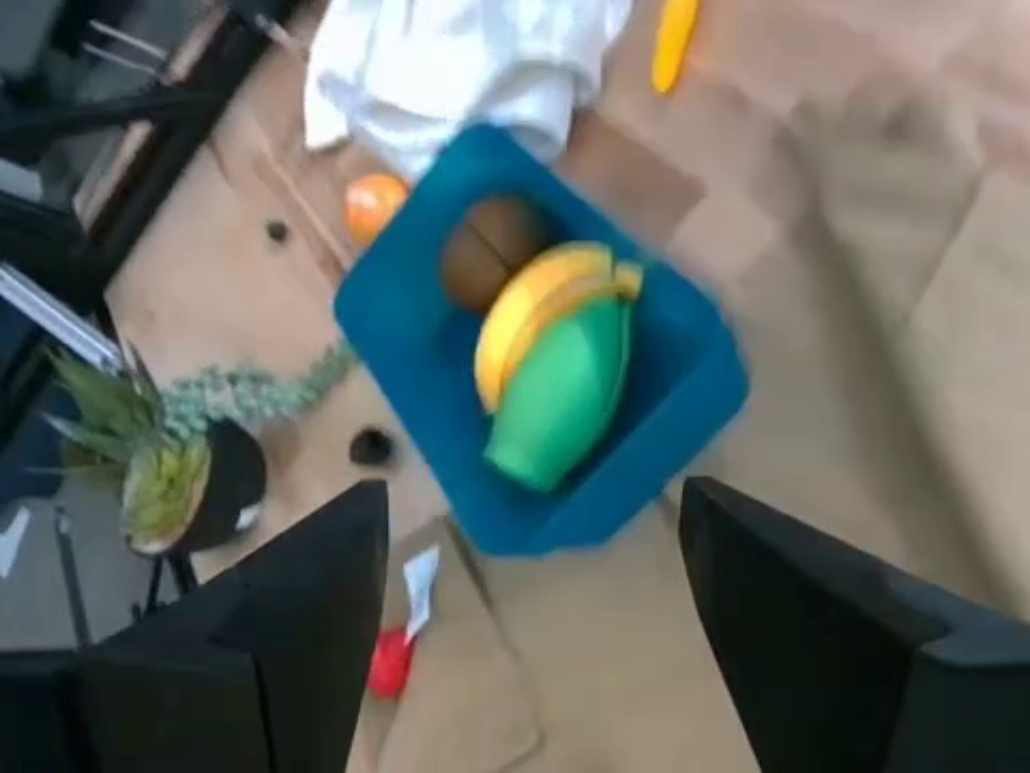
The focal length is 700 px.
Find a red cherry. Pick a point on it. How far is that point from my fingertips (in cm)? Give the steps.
Where the fingertips would meet: at (544, 506), depth ≈ 10.9 cm
Red cherry: at (389, 668), depth ≈ 34.4 cm
Forward = object depth - fingertip depth = 34.4 - 10.9 = 23.5 cm
Right of the fingertips ≈ -5.4 cm
Down from the fingertips ≈ 12.1 cm
Total distance = sqrt(forward^2 + right^2 + down^2) = sqrt(23.5^2 + (-5.4)^2 + 12.1^2) = 27.0 cm
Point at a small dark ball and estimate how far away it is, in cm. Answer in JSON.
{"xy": [370, 449], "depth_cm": 39.7}
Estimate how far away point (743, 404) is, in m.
0.286
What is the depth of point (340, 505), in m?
0.095
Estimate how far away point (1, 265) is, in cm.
62.4
